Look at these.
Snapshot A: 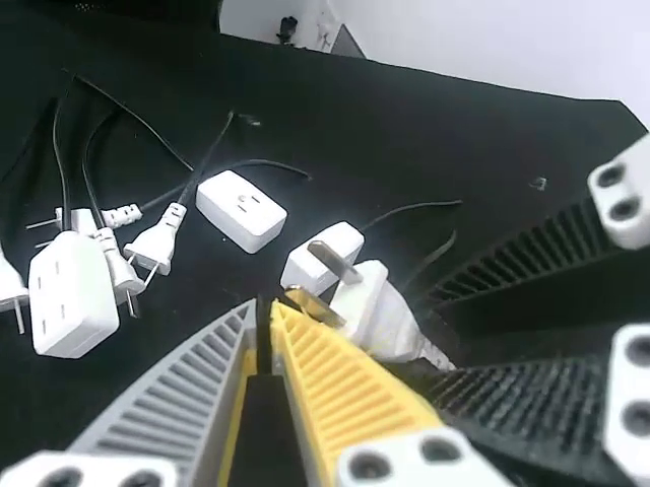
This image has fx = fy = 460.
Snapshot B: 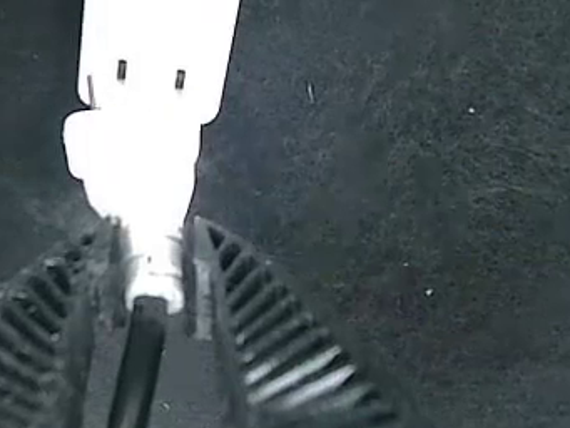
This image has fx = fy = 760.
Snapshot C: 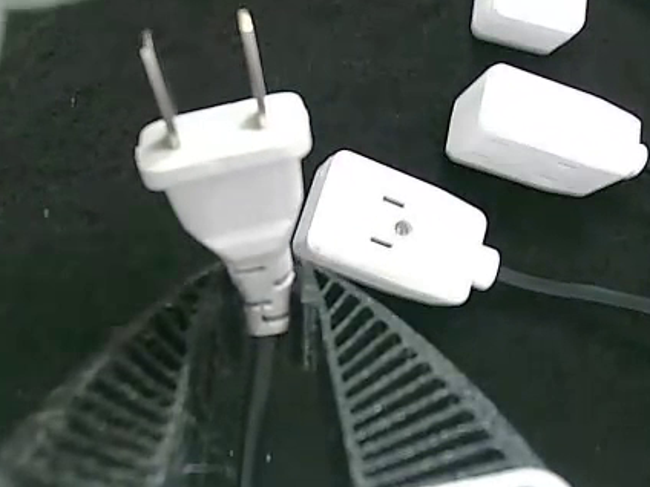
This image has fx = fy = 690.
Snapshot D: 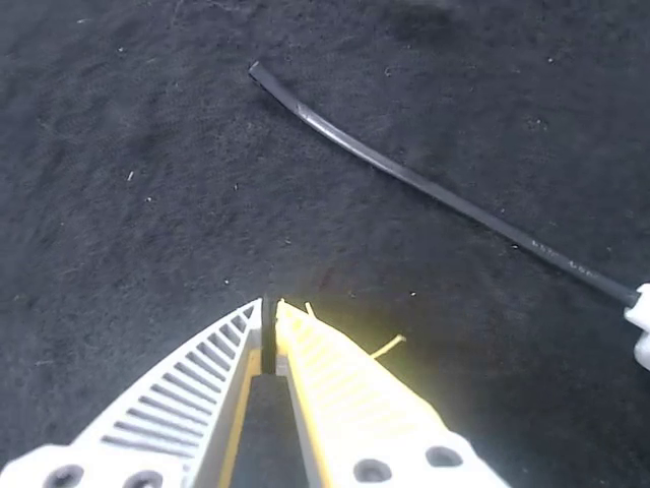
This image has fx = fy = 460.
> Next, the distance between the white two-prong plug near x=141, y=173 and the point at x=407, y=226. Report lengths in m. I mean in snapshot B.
0.078 m
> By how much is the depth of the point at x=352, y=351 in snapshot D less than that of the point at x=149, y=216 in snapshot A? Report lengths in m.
0.153 m
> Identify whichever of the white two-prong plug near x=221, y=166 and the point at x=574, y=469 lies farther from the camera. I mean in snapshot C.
The point at x=574, y=469
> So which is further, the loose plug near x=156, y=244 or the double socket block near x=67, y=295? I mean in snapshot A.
The loose plug
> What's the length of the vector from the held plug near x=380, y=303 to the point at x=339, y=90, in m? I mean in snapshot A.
0.333 m
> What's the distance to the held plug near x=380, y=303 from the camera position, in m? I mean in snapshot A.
0.116 m
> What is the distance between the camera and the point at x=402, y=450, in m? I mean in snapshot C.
0.095 m
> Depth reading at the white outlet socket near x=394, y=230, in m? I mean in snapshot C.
0.187 m
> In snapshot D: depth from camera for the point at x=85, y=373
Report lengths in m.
0.137 m
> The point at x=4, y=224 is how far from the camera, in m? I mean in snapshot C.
0.184 m
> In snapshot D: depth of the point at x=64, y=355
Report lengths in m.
0.139 m
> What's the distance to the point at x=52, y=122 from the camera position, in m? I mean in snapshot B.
0.168 m
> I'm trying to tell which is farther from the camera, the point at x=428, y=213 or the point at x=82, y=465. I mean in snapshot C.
The point at x=428, y=213
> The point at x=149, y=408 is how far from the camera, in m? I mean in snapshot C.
0.100 m
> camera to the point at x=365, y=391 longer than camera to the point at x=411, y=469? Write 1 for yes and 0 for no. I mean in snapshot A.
1
